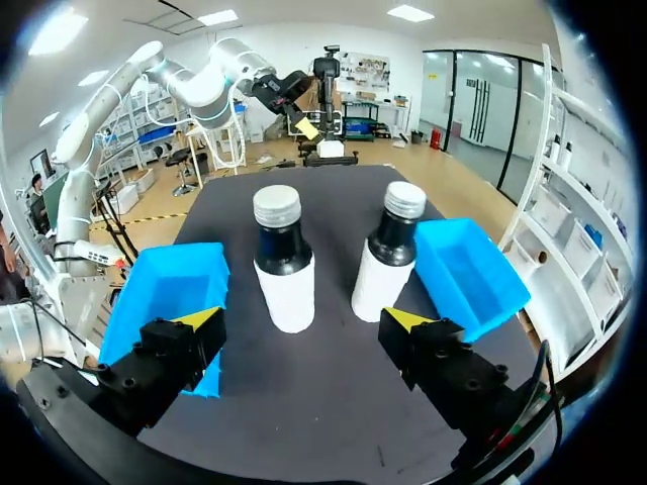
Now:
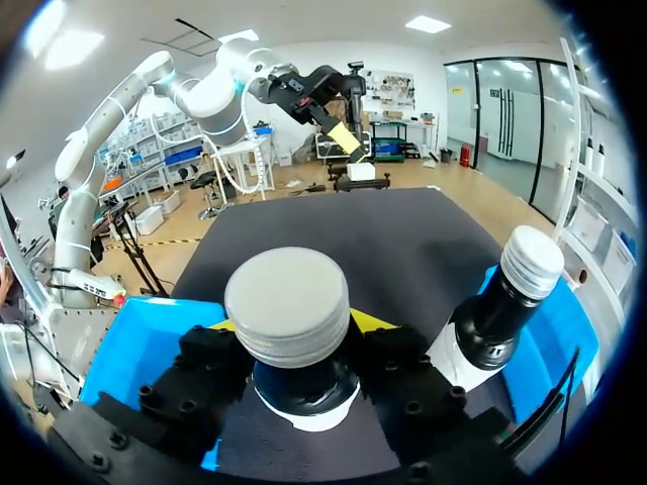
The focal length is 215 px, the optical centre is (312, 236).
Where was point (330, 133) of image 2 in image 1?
[297, 125]
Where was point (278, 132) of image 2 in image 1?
[251, 110]
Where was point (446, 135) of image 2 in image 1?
[418, 118]
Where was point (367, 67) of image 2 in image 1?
[343, 49]
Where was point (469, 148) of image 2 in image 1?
[441, 131]
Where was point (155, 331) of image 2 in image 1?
[163, 278]
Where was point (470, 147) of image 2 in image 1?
[442, 130]
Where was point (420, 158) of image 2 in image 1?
[390, 138]
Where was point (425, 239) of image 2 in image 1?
[374, 206]
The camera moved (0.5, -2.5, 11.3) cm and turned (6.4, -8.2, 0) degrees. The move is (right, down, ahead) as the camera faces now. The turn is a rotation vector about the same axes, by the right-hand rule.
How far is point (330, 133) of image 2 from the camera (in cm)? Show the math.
Same point in image 1: (297, 125)
Lens distortion: too large to triangulate
Depth ~ 25.0 cm
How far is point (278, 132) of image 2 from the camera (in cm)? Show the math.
Same point in image 1: (251, 110)
Lens distortion: too large to triangulate
Depth ~ 367.8 cm
